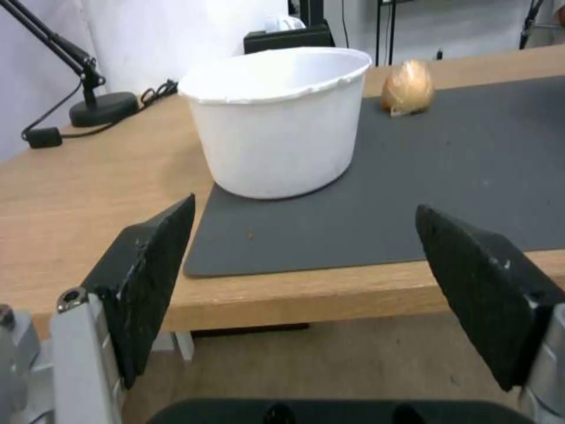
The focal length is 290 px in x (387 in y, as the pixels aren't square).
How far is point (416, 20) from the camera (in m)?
2.76
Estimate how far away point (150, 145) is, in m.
0.51
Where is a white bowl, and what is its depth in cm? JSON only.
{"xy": [275, 112], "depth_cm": 26.7}
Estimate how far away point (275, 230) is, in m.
0.29
